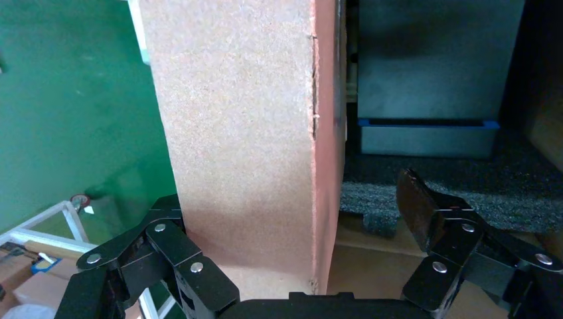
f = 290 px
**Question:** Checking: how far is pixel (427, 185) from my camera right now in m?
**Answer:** That's 0.312 m.

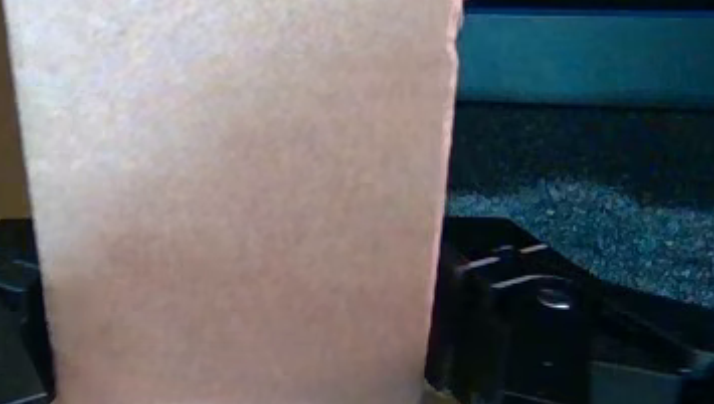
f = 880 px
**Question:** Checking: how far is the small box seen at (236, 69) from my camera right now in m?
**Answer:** That's 0.109 m.

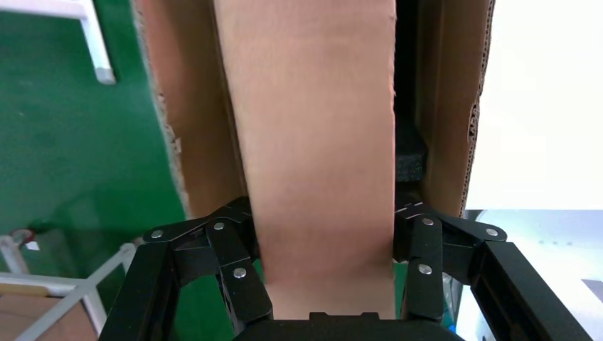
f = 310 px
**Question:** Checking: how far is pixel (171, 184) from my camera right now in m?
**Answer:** That's 1.148 m.

